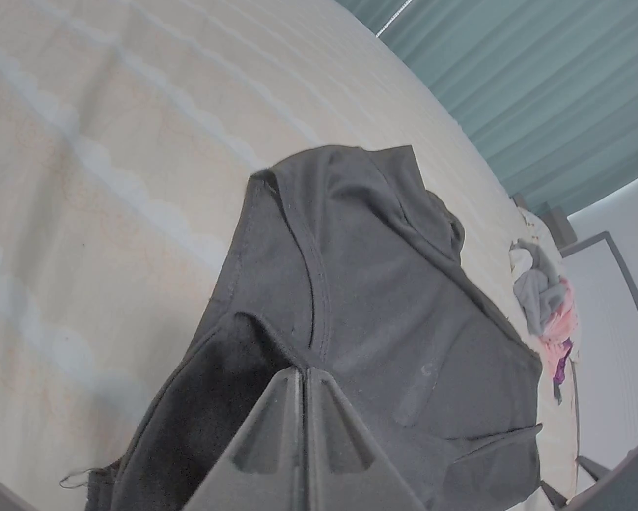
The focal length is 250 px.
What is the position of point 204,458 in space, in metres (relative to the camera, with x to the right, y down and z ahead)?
(-0.046, 0.085, 0.083)

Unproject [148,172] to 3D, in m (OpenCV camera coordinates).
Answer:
(-0.094, -0.045, 0.118)

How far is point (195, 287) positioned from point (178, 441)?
2.75 inches

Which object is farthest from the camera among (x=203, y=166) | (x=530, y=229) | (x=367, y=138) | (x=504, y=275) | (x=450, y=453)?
(x=530, y=229)

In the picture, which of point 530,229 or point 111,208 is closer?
point 111,208

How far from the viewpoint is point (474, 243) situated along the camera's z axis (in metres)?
0.399

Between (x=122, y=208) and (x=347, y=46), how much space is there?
1.941ft

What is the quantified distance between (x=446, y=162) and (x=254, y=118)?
45.6 centimetres

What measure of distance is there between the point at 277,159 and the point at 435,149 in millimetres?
435

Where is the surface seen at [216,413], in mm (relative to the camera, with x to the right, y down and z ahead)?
(-42, 67, 93)

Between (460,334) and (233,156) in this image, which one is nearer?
(233,156)

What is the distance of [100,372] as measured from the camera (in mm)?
77

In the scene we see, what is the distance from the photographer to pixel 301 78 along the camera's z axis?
0.853ft

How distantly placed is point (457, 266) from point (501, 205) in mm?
737

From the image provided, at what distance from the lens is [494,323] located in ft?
1.075

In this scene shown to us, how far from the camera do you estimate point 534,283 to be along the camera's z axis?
48.2 centimetres

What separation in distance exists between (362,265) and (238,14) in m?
0.371

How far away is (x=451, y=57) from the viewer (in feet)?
3.360

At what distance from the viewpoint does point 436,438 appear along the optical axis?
166mm

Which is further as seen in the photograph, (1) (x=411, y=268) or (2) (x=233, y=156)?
(1) (x=411, y=268)

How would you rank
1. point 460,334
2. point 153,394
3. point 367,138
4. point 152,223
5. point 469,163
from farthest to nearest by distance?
point 469,163
point 367,138
point 460,334
point 152,223
point 153,394

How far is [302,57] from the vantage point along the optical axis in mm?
290

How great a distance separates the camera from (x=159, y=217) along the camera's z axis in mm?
116
